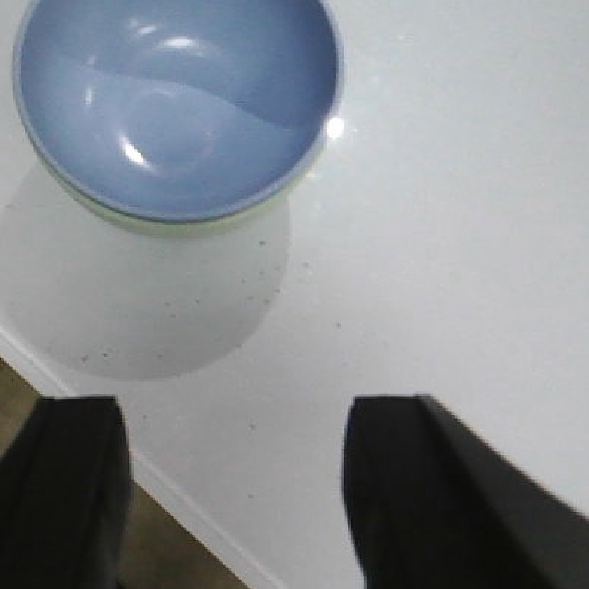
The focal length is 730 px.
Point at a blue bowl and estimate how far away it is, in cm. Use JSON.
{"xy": [179, 49], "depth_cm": 35.8}
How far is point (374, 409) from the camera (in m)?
0.108
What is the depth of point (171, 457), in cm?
31.6
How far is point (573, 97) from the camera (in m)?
0.392
